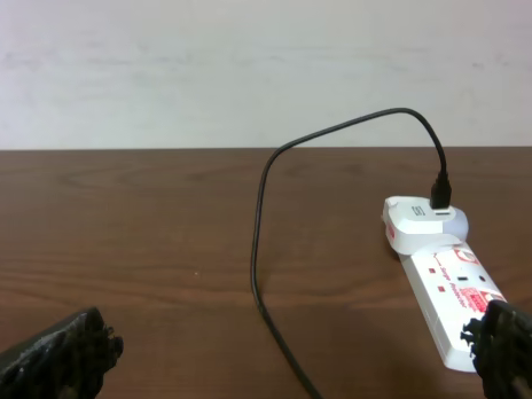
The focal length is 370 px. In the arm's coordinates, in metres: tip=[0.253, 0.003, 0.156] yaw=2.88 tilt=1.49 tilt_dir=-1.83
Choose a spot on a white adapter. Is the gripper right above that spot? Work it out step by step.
White adapter: pixel (424, 220)
Spot straight below the gripper: below the image
Gap right in the image ≈ 0.119 m
Gap up in the image ≈ 0.218 m
Image right, in the arm's axes = (cos(yaw), sin(yaw)) = (cos(2.88), sin(2.88)) = (-0.966, 0.259)
Image up, in the arm's axes = (-sin(yaw), cos(yaw)) = (-0.259, -0.966)
Move = gap right × image right + gap up × image up = 0.119 × (-0.966, 0.259) + 0.218 × (-0.259, -0.966) = (-0.171, -0.180) m
Goal = tip + move = (0.253, 0.003) + (-0.171, -0.180) = (0.082, -0.177) m
Length of the move = √((-0.171)² + (-0.180)²) = 0.248 m
Lined up (within 0.02 m)? 0.248 ≥ 0.02, so no
